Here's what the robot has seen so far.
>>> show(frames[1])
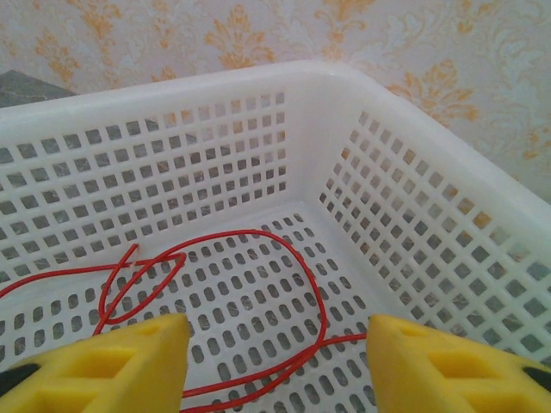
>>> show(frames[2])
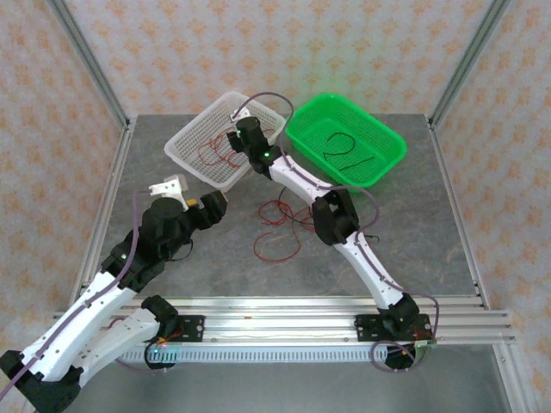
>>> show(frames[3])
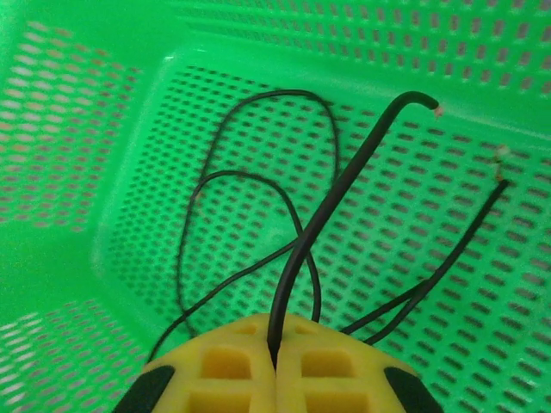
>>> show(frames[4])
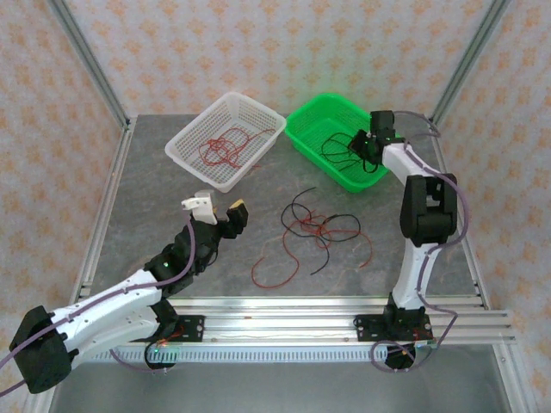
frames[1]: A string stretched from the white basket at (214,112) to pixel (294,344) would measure 0.147 meters.
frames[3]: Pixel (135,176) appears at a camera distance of 0.256 meters.
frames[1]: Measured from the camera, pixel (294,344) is 0.197 meters away.
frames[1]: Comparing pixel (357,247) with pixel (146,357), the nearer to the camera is pixel (146,357).
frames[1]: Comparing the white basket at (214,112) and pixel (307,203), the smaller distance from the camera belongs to the white basket at (214,112).
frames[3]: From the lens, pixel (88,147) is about 0.245 meters away.
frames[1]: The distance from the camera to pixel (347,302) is 0.219 meters.
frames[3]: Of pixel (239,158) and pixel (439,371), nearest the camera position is pixel (439,371).
